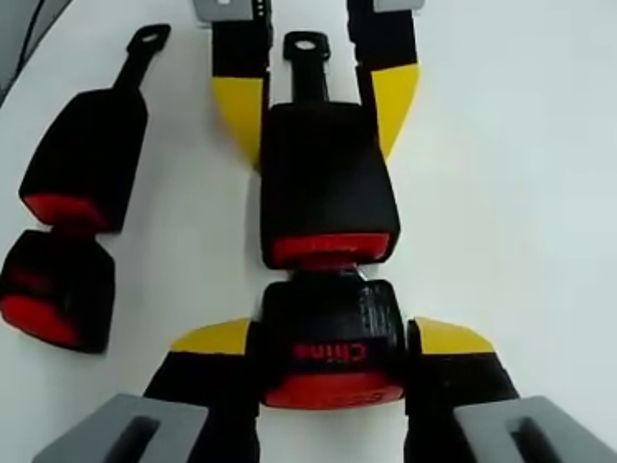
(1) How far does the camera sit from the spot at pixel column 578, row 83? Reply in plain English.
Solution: The spot at pixel column 578, row 83 is at a depth of 21.3 centimetres.
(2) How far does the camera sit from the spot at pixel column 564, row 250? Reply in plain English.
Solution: The spot at pixel column 564, row 250 is at a depth of 16.2 centimetres.
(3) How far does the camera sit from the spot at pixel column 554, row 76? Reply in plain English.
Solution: The spot at pixel column 554, row 76 is at a depth of 21.4 centimetres.
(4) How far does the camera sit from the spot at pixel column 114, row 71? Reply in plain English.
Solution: The spot at pixel column 114, row 71 is at a depth of 19.6 centimetres.
